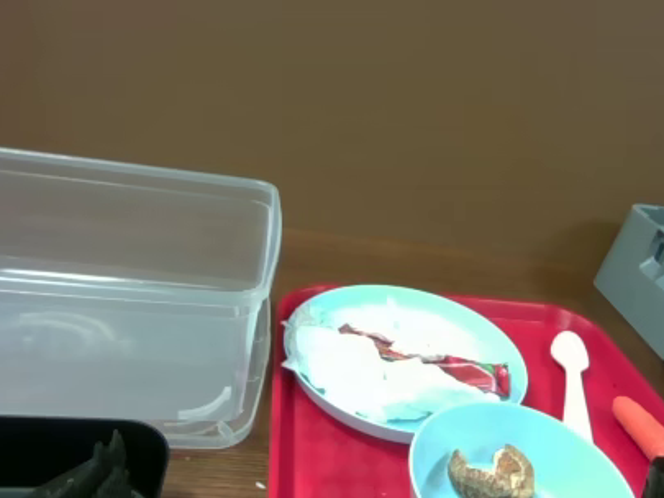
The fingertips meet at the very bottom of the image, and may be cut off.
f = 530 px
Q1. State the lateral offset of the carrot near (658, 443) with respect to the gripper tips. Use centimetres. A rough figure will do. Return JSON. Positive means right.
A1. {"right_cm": 19}

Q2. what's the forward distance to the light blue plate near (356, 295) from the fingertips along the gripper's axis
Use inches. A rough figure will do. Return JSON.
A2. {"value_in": 14}

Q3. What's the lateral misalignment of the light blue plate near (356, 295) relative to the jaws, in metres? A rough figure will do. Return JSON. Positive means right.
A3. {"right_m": -0.03}

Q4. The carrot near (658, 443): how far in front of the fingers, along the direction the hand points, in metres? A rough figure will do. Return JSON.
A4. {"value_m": 0.21}

